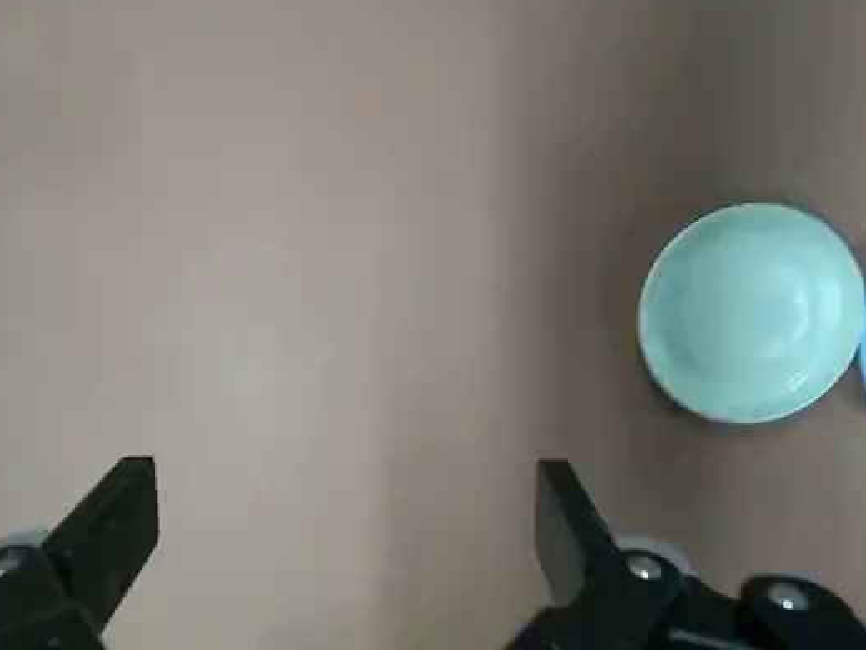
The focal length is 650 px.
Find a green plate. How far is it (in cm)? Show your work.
Position in the image: (753, 299)
Opposite edges: (638, 313), (865, 313)
Apparent size = 865 - 638 = 227 px
True size: about 20.5 cm
Distance from the camera = focal length * true size / apparent size = 650 * 20.5 / 227 = 58.7 cm
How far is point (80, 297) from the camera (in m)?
0.612
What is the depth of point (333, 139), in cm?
58.9
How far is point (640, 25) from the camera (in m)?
0.570
